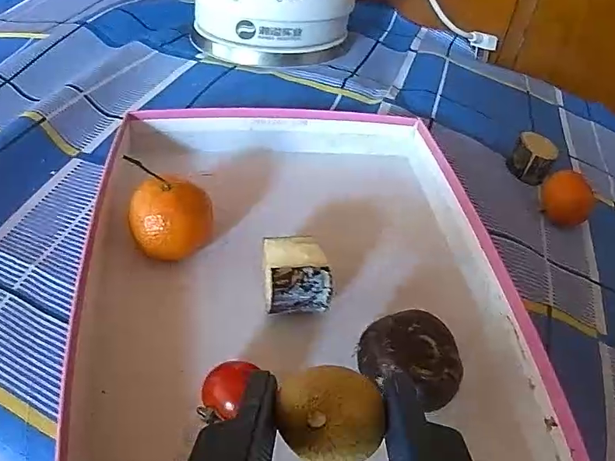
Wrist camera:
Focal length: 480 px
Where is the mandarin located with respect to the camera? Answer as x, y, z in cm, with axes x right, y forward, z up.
-7.0, 20.6, 1.8
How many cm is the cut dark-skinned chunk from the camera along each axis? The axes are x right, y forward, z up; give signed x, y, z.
-1.2, 19.3, -0.7
